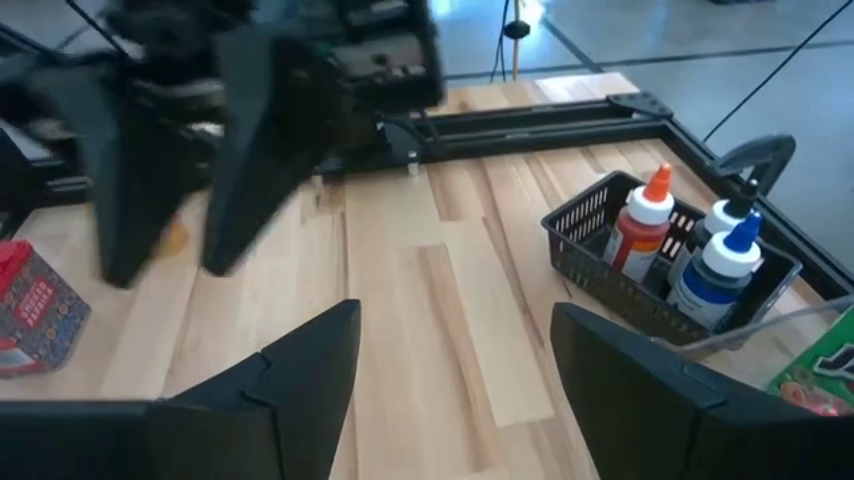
Operator: To extend this photo's scene beyond the gripper, continuing away from the small red bottle at (x=642, y=226), should I add canvas on the left or right edge?
a. left b. right
Robot: a
Operator: To bring the small red bottle at (x=642, y=226) to the middle of the view, should the viewport pan right or left?
a. right b. left
Robot: a
